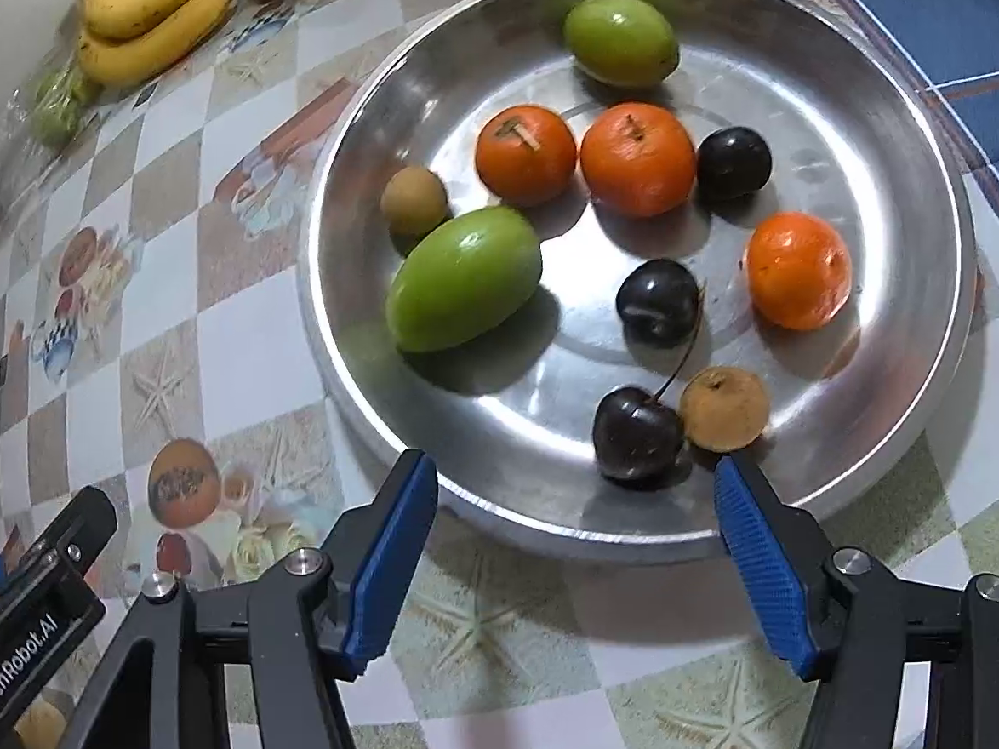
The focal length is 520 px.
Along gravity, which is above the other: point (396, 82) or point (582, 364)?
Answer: point (396, 82)
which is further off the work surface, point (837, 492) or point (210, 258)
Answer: point (837, 492)
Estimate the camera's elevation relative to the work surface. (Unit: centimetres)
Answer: 16.6
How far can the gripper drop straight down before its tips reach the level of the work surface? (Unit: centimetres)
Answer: 3.2
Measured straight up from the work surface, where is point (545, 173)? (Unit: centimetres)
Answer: 2.3
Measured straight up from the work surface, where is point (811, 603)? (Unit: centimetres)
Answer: 8.8
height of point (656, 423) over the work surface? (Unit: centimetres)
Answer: 2.0
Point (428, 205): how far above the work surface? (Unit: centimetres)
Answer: 1.5
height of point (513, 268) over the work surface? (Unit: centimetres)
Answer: 2.7
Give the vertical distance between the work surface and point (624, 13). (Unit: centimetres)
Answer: 3.4
